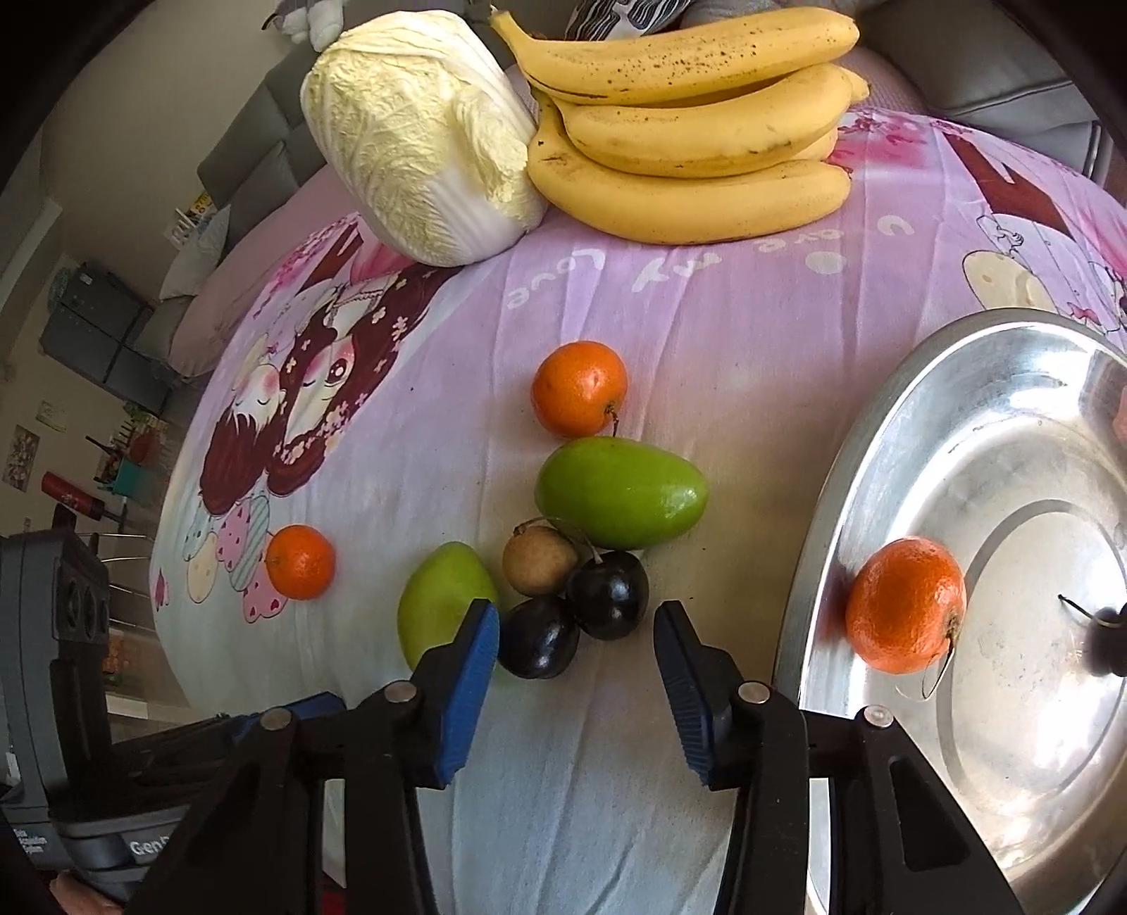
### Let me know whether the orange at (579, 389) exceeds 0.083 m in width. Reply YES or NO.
NO

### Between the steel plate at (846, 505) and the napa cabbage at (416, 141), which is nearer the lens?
steel plate

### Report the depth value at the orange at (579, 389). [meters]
0.143

